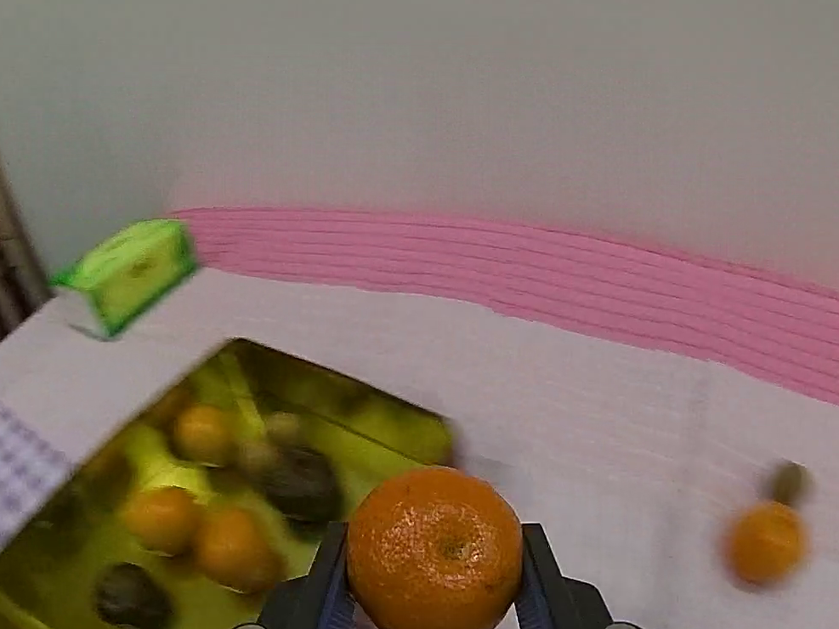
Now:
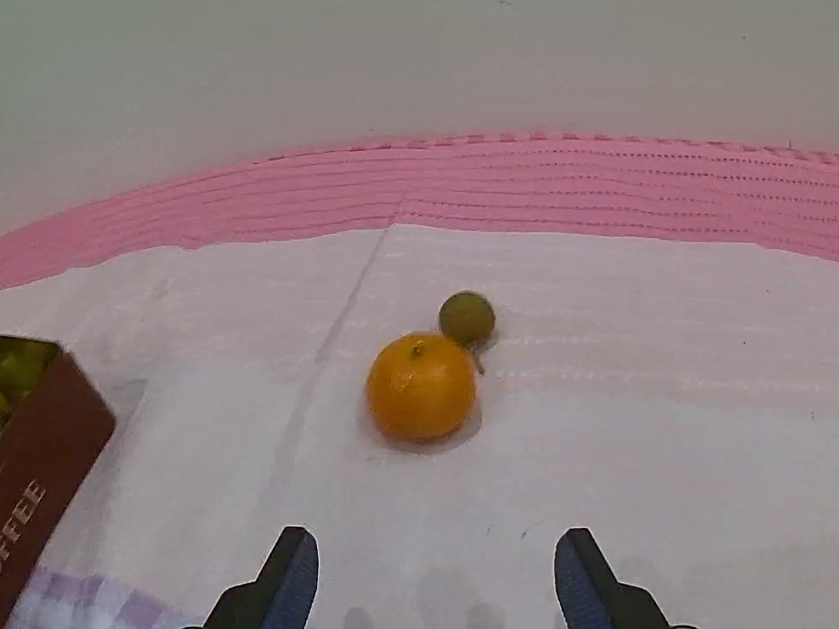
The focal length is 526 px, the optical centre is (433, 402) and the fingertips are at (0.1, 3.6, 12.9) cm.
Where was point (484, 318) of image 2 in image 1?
[799, 487]
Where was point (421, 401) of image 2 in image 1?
[773, 559]
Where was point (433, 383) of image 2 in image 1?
[784, 548]
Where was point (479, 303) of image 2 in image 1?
[801, 475]
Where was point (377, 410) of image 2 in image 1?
[734, 557]
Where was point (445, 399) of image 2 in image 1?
[789, 561]
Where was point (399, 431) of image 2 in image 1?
[743, 573]
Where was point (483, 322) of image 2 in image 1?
[796, 489]
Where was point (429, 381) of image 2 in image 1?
[783, 546]
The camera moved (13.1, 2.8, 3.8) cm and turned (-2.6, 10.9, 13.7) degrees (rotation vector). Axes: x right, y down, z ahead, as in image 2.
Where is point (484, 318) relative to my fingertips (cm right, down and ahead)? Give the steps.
Same point in image 1: (799, 487)
Lens distortion: too large to triangulate
Depth ~ 22.0 cm
Right of the camera = (x - centre x) * depth / focal length = (484 - 433) * 22.0 / 526 = 2.1 cm
Down from the camera = (y - centre y) * depth / focal length = (318 - 402) * 22.0 / 526 = -3.5 cm
From the fingertips = (right, down, depth) - fingertips = (2.1, -3.5, 22.0) - (0.1, 3.6, 12.9) = (2.0, -7.1, 9.1) cm
Is that point where the fingertips would close? no
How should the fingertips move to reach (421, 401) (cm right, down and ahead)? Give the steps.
Same point in image 1: (773, 559)
Lens distortion: too large to triangulate
Depth ~ 18.2 cm
Right of the camera = (x - centre x) * depth / focal length = (421 - 433) * 18.2 / 526 = -0.4 cm
Down from the camera = (y - centre y) * depth / focal length = (401 - 402) * 18.2 / 526 = 0.0 cm
From the fingertips = (right, down, depth) - fingertips = (-0.4, 0.0, 18.2) - (0.1, 3.6, 12.9) = (-0.5, -3.6, 5.3) cm
Is that point where the fingertips would close? no
